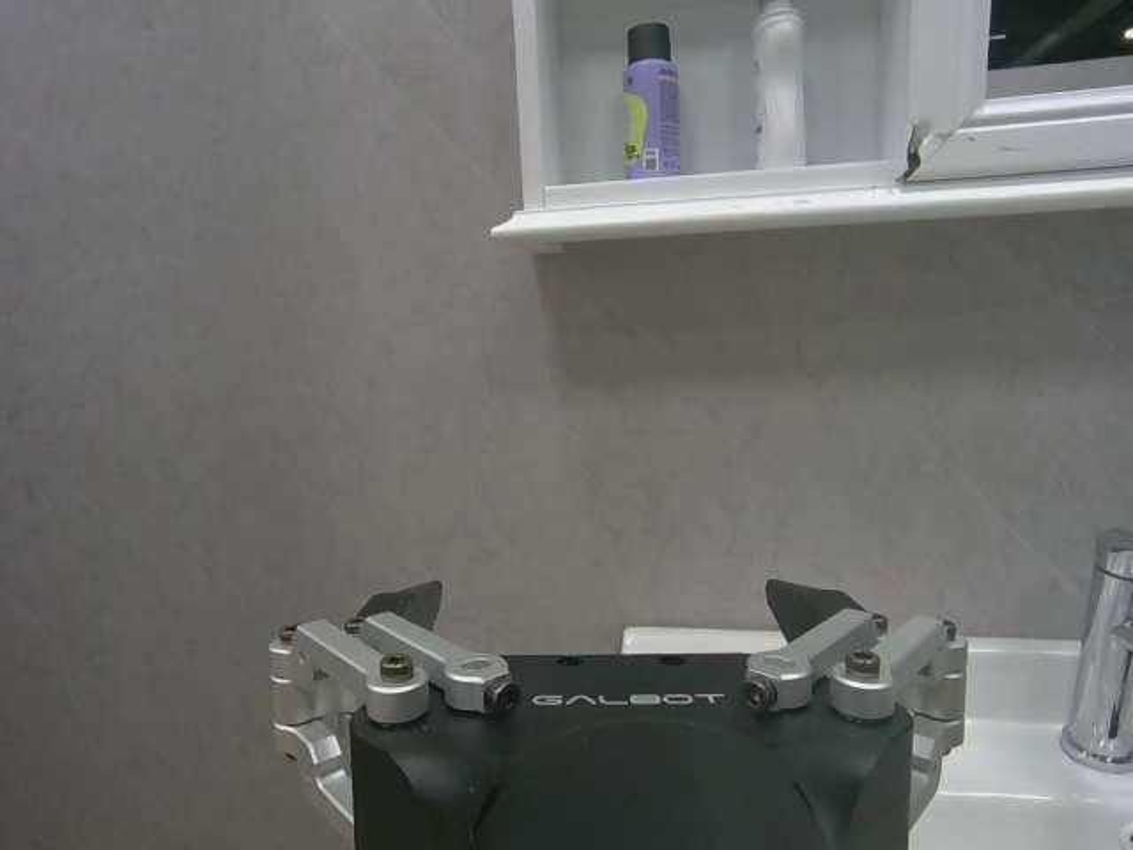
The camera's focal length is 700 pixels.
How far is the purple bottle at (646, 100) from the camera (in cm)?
54.6
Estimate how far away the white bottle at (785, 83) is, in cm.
51.7
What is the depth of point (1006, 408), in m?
0.600
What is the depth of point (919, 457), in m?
0.620
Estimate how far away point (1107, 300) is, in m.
0.572
